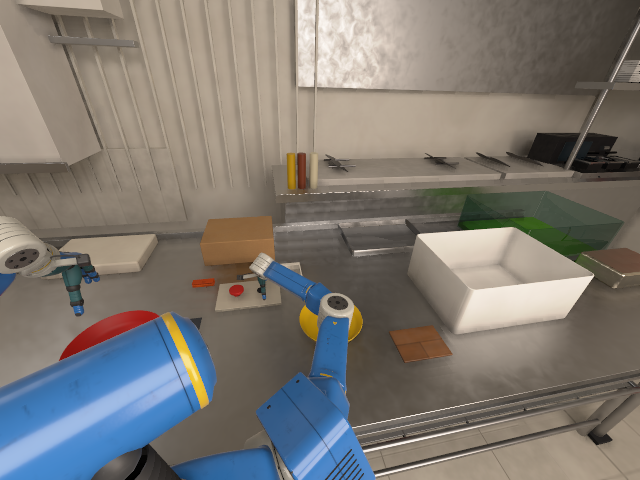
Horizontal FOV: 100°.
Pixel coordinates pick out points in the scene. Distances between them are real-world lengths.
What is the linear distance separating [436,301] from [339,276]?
0.430 m

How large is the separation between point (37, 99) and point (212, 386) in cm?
180.6

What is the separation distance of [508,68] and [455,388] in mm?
2400

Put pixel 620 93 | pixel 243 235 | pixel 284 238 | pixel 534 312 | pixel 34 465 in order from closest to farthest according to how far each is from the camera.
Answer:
1. pixel 34 465
2. pixel 534 312
3. pixel 243 235
4. pixel 284 238
5. pixel 620 93

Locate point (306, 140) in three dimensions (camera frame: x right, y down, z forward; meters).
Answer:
(-0.106, -0.784, 2.126)

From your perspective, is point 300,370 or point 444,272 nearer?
point 300,370

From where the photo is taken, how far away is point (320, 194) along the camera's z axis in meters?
1.551

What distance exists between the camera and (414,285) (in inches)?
48.83

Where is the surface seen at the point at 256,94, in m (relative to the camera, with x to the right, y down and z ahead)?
(-0.448, -1.026, 1.902)

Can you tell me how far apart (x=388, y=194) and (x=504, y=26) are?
1.560 meters

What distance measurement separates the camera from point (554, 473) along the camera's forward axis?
54.54 inches

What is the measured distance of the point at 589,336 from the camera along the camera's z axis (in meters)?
1.017

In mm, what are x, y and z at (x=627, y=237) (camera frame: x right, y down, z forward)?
(2586, -21, 2268)

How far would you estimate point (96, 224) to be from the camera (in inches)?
81.15

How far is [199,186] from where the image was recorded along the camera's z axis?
2.149m

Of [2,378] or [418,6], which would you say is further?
[418,6]

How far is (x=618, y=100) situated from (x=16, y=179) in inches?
182.17

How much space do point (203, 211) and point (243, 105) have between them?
2.967ft

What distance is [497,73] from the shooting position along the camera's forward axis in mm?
2076

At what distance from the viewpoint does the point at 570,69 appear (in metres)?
2.169

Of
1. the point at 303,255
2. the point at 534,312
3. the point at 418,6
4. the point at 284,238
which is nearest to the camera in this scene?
the point at 534,312

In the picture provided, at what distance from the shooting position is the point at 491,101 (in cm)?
225.0

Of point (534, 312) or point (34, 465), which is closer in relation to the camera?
point (34, 465)
